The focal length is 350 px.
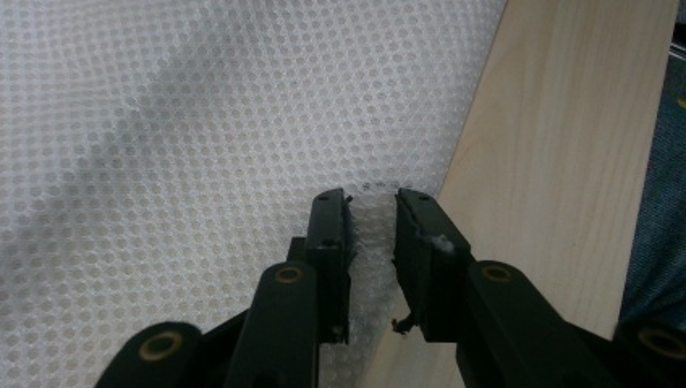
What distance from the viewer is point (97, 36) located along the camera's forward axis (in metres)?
0.123

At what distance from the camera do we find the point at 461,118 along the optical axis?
0.128 m

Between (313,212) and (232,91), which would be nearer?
(313,212)

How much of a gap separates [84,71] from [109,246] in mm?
64

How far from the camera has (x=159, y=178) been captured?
115 mm

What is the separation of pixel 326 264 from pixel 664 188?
22.0 cm

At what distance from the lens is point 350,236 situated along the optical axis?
0.094 m

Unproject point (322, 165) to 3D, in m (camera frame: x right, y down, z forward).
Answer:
(-0.005, -0.008, 0.103)

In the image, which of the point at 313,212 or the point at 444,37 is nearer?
the point at 313,212

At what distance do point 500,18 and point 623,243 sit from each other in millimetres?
99

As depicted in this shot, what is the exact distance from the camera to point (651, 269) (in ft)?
0.632

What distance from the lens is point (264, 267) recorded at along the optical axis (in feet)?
0.316

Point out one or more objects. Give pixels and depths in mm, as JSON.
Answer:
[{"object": "cloth", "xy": [203, 120], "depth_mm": 122}]

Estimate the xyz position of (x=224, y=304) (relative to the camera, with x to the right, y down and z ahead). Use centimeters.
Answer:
(-3.1, 3.0, 9.4)

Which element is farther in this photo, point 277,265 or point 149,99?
point 149,99

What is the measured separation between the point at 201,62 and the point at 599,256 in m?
0.155

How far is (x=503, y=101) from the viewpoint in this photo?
0.436 feet

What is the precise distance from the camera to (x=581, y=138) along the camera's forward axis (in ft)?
0.434
